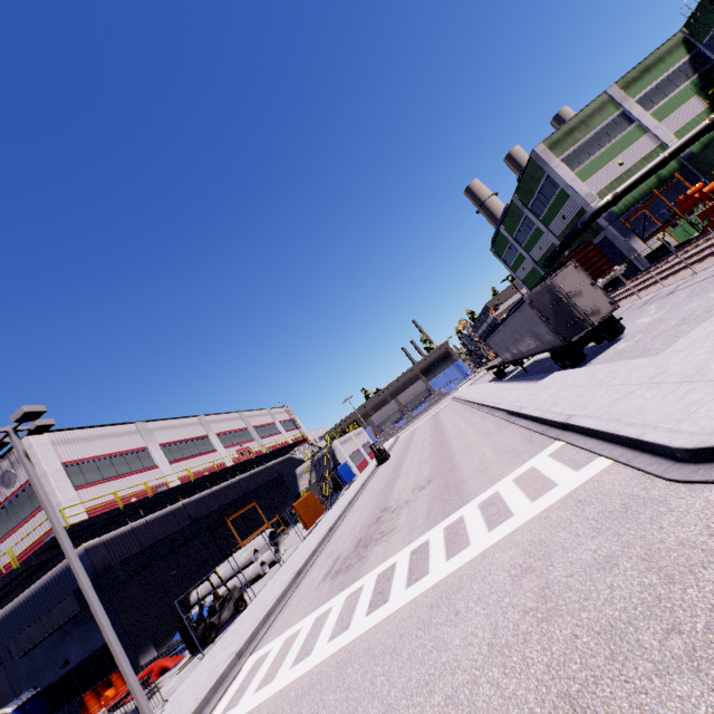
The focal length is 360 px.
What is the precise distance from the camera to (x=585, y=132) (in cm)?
3312

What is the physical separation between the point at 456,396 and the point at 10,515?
44540 mm

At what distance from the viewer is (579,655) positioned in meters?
3.53

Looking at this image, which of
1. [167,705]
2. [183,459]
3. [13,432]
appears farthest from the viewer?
[183,459]

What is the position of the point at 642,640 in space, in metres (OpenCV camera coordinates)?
(2.59, 2.58, 3.25)

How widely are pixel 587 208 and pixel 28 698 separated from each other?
51.8 meters

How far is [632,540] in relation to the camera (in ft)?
14.5

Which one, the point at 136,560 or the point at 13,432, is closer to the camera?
the point at 13,432

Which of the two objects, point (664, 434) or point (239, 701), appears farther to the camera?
point (239, 701)

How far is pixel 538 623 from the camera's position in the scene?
4242mm

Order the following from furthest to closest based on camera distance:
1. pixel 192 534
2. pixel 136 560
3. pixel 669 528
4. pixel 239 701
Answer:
pixel 192 534 > pixel 136 560 > pixel 239 701 > pixel 669 528

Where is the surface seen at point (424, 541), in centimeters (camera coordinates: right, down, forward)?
(173, 472, 913)

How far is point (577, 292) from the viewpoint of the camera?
51.9 feet

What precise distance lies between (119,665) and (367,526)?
899cm

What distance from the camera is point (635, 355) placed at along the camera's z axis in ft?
39.7

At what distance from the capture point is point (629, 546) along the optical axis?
4.36m

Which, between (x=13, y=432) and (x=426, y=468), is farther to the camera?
(x=426, y=468)

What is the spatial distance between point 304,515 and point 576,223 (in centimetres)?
3473

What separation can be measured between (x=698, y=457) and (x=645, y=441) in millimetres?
971

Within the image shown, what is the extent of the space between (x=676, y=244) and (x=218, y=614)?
1578 inches

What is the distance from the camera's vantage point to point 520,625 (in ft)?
14.4

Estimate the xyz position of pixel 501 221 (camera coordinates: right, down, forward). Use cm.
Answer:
(2036, -1910, 5031)

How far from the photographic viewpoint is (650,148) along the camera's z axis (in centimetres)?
3186
